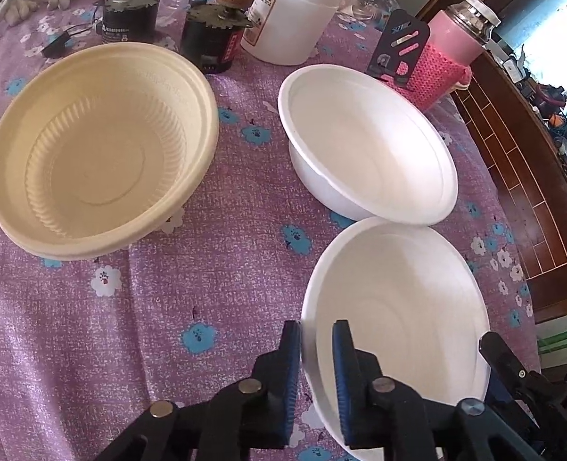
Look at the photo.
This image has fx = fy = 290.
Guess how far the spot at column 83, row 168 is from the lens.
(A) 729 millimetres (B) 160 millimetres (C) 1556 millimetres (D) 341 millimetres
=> B
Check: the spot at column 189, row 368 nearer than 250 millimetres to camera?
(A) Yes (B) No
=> A
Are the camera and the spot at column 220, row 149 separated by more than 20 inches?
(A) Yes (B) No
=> B
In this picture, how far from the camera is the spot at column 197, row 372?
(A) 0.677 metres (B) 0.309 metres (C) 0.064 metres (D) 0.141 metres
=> D
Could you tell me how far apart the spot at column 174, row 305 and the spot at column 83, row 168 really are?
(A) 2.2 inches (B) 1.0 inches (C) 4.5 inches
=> C
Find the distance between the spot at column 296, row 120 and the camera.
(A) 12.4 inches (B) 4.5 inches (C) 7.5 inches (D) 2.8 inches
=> C
